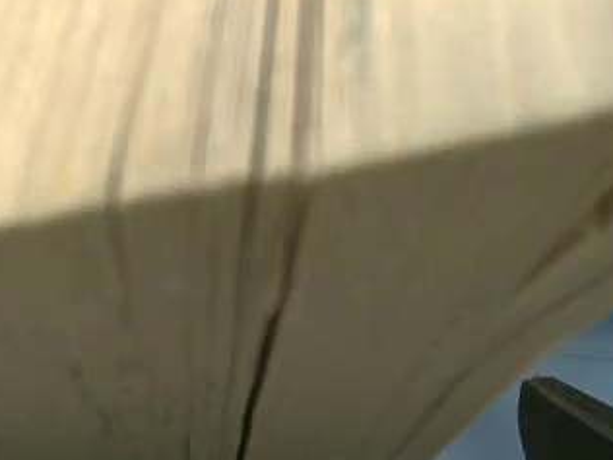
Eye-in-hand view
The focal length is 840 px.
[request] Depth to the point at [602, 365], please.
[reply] Depth: 13.7 inches.
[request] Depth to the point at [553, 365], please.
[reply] Depth: 14.3 inches.
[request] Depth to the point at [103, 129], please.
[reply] Depth: 1.8 inches.
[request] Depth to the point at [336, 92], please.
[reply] Depth: 1.8 inches.
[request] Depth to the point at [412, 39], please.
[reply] Depth: 1.8 inches.
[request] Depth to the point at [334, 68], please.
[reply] Depth: 1.8 inches.
